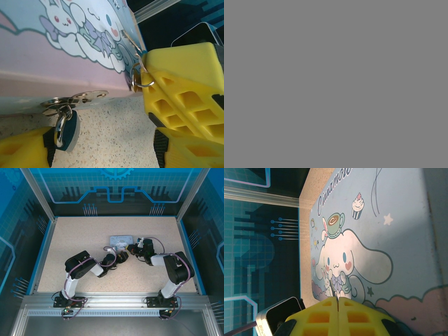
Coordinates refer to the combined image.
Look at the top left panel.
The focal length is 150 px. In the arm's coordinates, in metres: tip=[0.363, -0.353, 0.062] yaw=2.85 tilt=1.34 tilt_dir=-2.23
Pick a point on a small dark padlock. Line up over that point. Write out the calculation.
Small dark padlock: pixel (67, 129)
Going straight down, the gripper lands at: (104, 134)
Error right in the image ≈ -0.014 m
Error up in the image ≈ 0.002 m
Image right, in the arm's axes = (cos(yaw), sin(yaw)) = (cos(2.85), sin(2.85)) = (-0.958, 0.287)
Image up, in the arm's axes = (-sin(yaw), cos(yaw)) = (-0.287, -0.958)
Move = error right * image right + error up * image up = -0.014 * (-0.958, 0.287) + 0.002 * (-0.287, -0.958) = (0.013, -0.006) m
Goal = tip + move = (0.363, -0.353) + (0.013, -0.006) = (0.376, -0.359) m
Distance to move = sqrt(0.013^2 + (-0.006)^2) = 0.014 m
Lined up before moving (within 0.02 m)? 0.014 < 0.02, so yes
